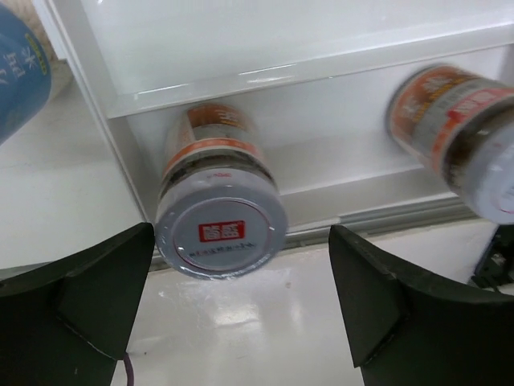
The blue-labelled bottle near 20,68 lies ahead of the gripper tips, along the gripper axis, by 42 millimetres.
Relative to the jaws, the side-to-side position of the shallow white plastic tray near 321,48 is 48 millimetres to the right.
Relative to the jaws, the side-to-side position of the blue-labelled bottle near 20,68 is 92 millimetres to the left.
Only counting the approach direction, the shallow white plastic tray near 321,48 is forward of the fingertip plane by 112 millimetres.
